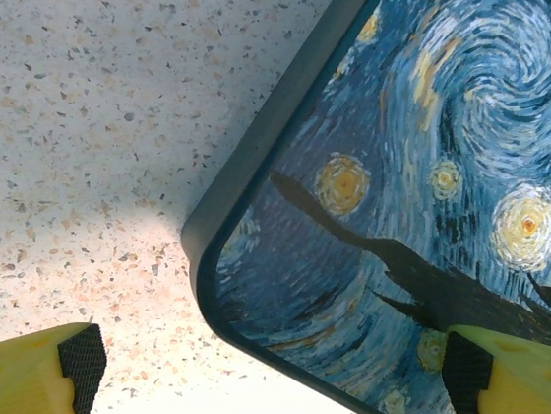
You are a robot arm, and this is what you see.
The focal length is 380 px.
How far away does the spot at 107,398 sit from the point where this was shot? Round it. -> about 14 cm
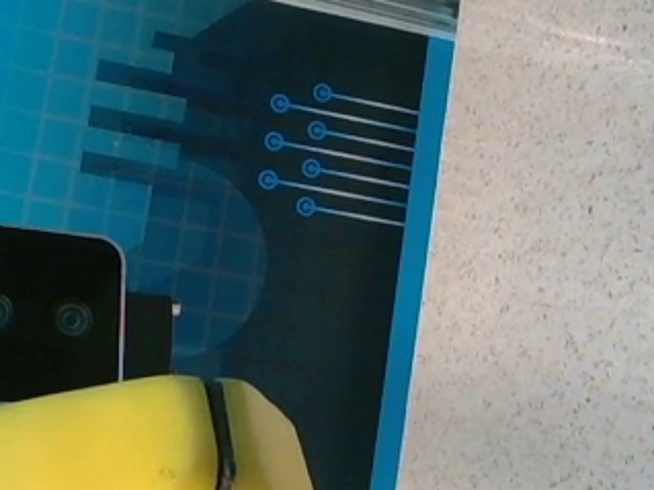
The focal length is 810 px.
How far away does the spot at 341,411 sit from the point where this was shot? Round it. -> about 74 cm
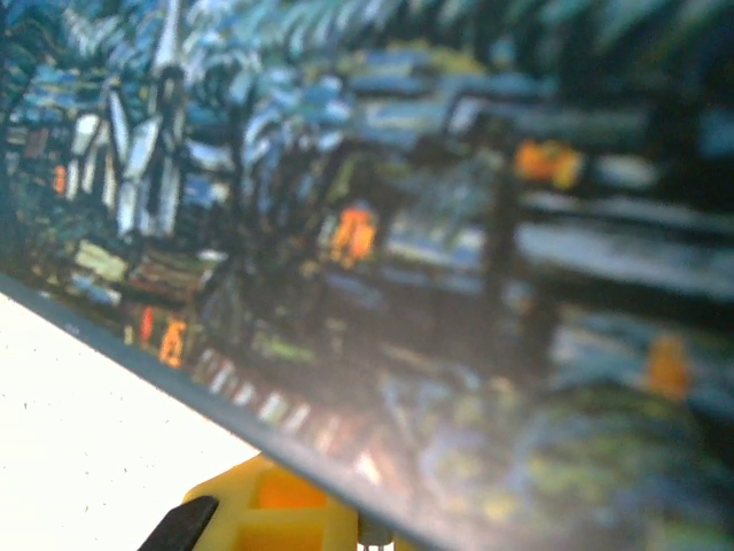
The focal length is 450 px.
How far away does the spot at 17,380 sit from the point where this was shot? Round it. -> about 23 cm
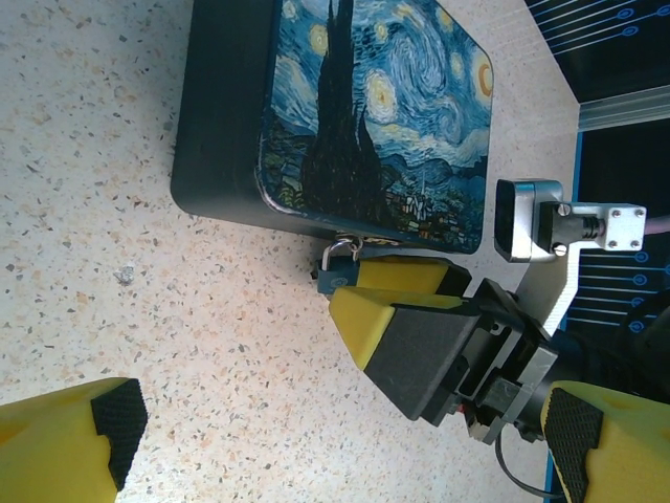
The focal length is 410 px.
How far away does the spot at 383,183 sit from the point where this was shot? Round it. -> about 19 cm
